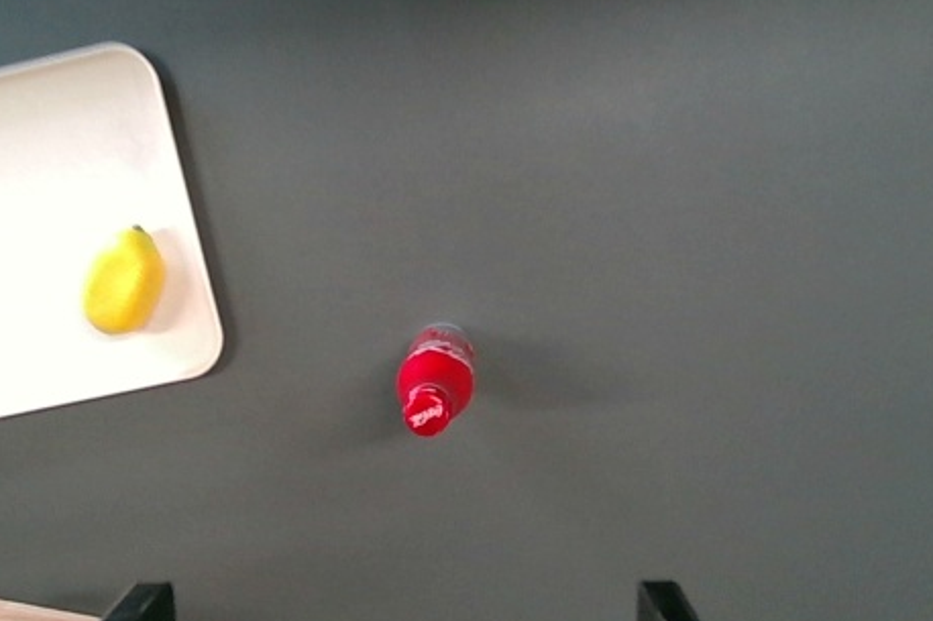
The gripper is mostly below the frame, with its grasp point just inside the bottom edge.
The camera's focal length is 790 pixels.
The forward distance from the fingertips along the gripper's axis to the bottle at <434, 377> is 0.321 metres.
